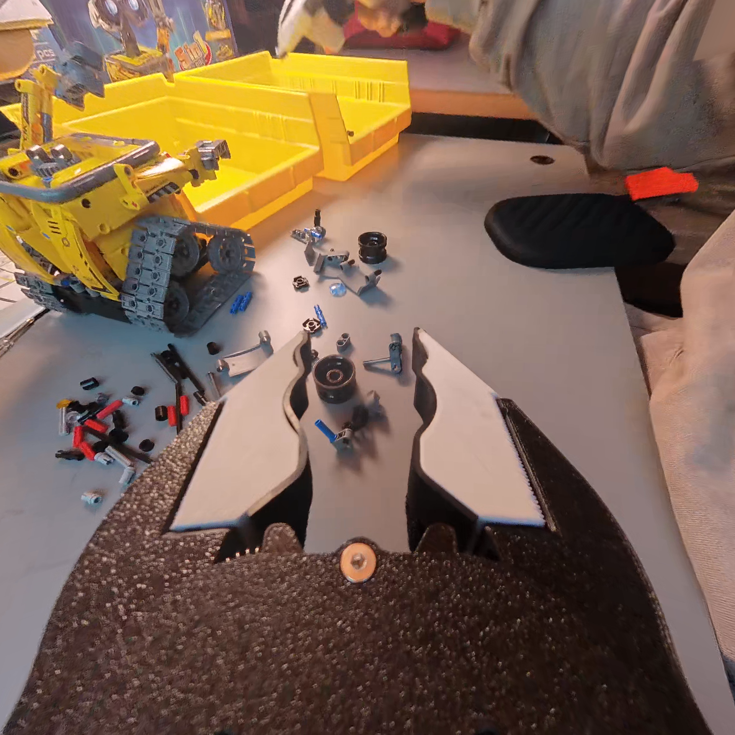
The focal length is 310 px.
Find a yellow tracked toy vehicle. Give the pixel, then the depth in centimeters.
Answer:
[91,238], 20.4 centimeters

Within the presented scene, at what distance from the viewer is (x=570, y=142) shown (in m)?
0.365

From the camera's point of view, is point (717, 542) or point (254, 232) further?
point (254, 232)

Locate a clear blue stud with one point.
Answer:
[338, 289]

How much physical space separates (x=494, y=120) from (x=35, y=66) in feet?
2.245

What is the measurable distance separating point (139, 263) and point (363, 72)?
52.1 cm

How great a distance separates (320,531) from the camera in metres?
0.172

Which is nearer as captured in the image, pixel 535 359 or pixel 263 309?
pixel 535 359

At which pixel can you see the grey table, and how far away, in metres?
(497, 318), 0.274 metres

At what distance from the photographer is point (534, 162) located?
0.486 meters

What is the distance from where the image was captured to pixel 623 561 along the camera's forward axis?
0.184 ft

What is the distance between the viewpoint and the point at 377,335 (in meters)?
0.264

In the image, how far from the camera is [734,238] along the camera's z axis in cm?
20.1

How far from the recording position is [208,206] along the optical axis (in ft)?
0.997

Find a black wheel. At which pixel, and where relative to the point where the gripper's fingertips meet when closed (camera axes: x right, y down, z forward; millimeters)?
(333, 377), offset (-25, 22, 74)

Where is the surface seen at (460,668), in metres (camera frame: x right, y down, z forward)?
(0.012, 0.040, 0.041)

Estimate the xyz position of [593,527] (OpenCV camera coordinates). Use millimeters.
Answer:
(45, 32, 62)

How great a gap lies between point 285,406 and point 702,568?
21.8 centimetres

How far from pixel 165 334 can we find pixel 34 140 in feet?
0.536

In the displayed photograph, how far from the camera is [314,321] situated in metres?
0.269

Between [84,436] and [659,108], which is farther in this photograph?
[659,108]

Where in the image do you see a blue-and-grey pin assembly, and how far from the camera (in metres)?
[338,431], 0.210 metres
